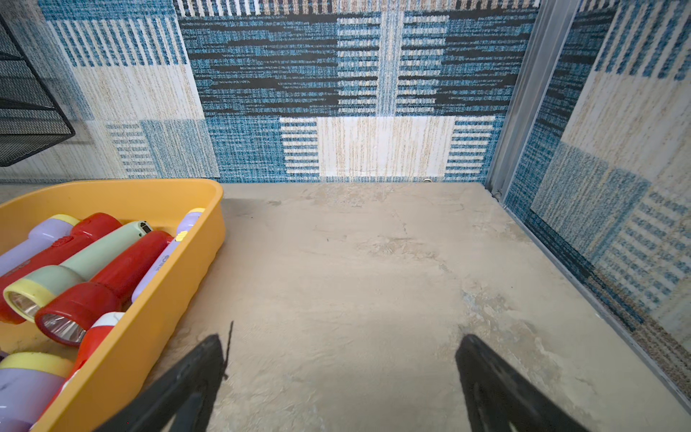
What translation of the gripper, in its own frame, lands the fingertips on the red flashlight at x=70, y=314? 8.7 inches to the left / 2.7 inches down / 3.1 inches forward
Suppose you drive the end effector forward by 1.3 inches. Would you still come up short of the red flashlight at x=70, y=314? yes
